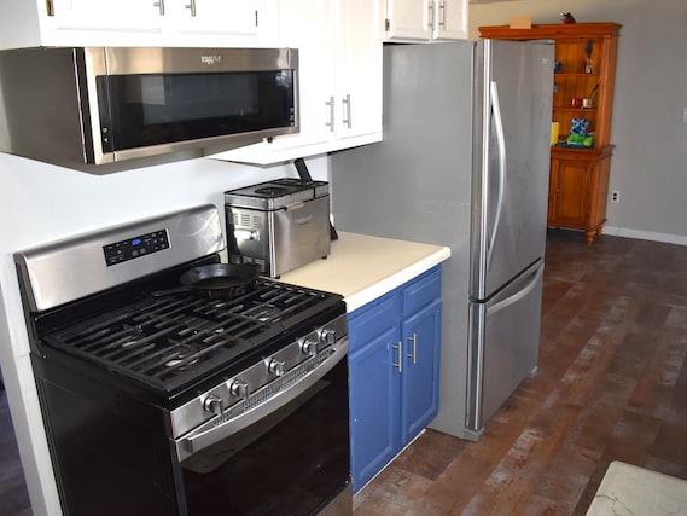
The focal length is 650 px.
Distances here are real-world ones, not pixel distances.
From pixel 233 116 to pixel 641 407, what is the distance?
2.47 meters

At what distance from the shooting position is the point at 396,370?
2565 millimetres

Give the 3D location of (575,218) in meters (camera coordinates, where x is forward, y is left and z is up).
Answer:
(5.90, -2.10, 0.36)

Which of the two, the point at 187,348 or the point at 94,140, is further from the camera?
the point at 187,348

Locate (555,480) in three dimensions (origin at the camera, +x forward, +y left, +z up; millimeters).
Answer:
(2630, -857, -896)

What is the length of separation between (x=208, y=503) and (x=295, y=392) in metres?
0.40

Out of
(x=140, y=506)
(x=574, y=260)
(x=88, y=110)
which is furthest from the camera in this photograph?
(x=574, y=260)

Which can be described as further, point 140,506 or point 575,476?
point 575,476

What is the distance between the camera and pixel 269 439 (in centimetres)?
188

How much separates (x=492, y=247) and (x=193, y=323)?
4.38 ft

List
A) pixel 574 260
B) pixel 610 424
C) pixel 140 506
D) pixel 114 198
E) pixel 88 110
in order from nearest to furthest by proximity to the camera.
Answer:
pixel 88 110
pixel 140 506
pixel 114 198
pixel 610 424
pixel 574 260

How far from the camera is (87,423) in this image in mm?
1809

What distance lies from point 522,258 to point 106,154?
2.10m

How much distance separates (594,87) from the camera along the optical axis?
234 inches

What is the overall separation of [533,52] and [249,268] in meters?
1.58

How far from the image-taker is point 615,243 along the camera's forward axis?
19.4 ft

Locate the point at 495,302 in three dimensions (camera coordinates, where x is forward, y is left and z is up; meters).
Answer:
(2.83, -0.66, -0.19)

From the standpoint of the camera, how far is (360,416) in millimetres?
2384

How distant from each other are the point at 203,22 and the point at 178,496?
1283mm

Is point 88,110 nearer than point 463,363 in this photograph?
Yes

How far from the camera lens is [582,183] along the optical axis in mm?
5764

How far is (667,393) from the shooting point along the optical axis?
10.8 feet

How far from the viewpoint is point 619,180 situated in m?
6.06
